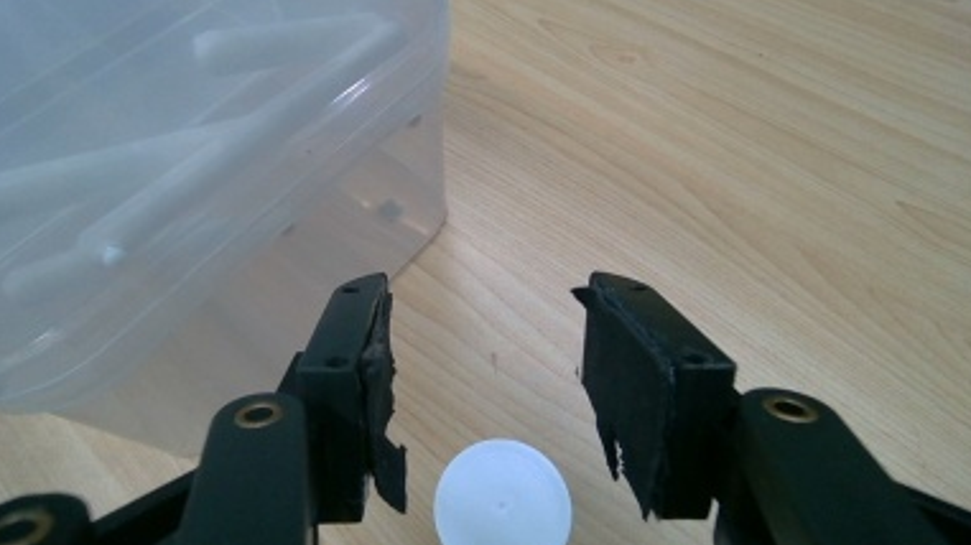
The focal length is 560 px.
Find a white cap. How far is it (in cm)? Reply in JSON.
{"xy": [500, 490], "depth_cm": 16.1}
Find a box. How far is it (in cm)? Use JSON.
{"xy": [174, 154], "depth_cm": 14.1}
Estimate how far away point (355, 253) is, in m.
0.219
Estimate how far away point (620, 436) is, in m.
0.086
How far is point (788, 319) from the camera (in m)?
0.239
